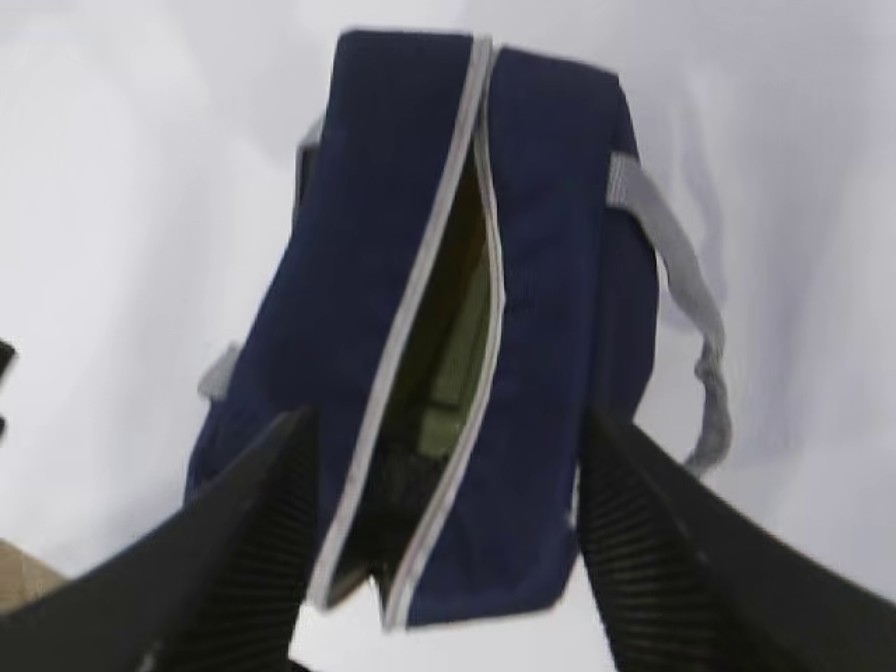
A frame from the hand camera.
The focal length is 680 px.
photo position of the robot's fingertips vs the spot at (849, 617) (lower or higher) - Higher.
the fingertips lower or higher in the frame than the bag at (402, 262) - Lower.
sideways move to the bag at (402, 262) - 1 cm to the left.
